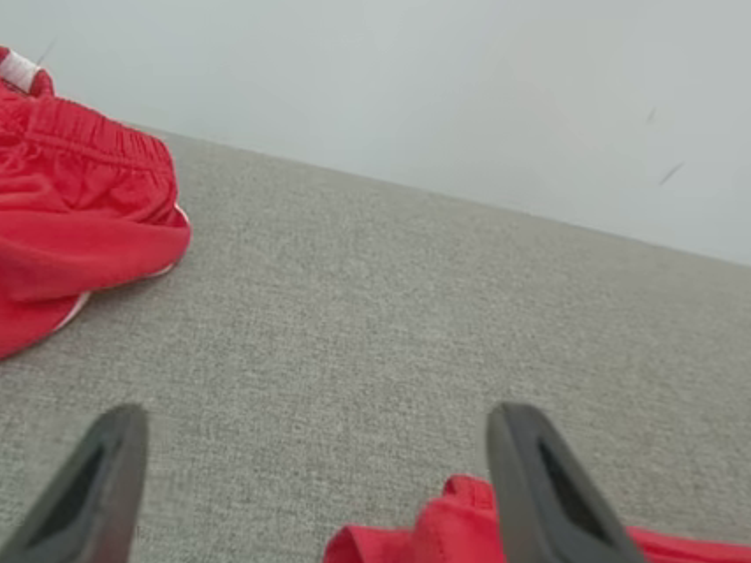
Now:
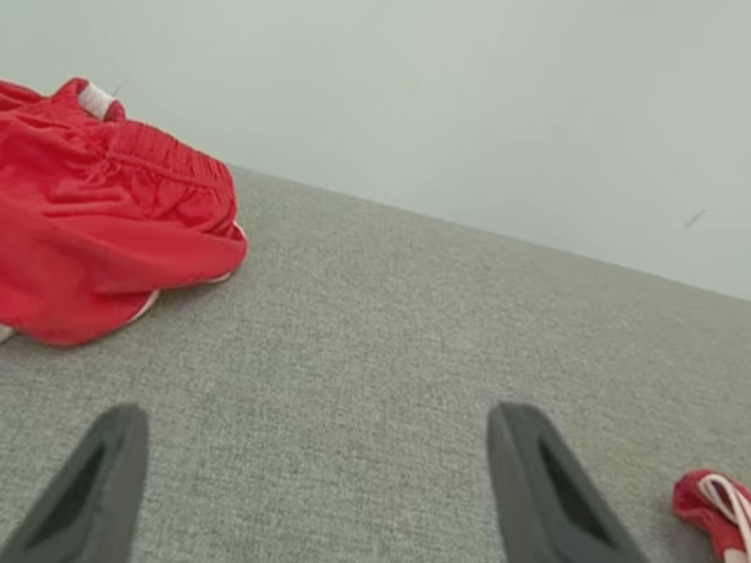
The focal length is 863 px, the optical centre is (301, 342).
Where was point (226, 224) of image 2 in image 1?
[165, 209]
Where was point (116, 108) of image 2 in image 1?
[42, 78]
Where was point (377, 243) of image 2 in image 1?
[335, 220]
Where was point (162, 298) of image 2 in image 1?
[93, 300]
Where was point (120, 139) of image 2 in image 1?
[40, 118]
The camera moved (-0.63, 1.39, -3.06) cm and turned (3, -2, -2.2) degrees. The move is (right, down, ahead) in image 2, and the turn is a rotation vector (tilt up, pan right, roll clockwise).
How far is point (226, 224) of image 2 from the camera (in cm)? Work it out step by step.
In image 1: (165, 209)
Lens distortion: small
Corrected for the turn = (165, 209) rotated by (-3, 2, 2.2) degrees = (201, 251)
Shift in y = 251 - 224 = 27 px
Pixels from centre = 251 - 342 = -91 px
Depth = (focal length * move down - pixels from centre * move ahead) / shift = (863 * 1.39 - (-91) * (-3.06)) / 27 = (1199.57 - 278.46) / 27 = 921.11 / 27 = 34.1 cm
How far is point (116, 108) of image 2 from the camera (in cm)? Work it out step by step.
In image 1: (42, 78)
Lens distortion: small
Corrected for the turn = (42, 78) rotated by (-3, 2, 2.2) degrees = (87, 120)
Shift in x = 87 - 116 = -29 px
Pixels from centre = 87 - 301 = -214 px
Depth = (focal length * move right - pixels from centre * move ahead) / shift = (863 * (-0.63) - (-214) * (-3.06)) / (-29) = (-543.69 - 654.84) / (-29) = -1198.53 / (-29) = 41.3 cm
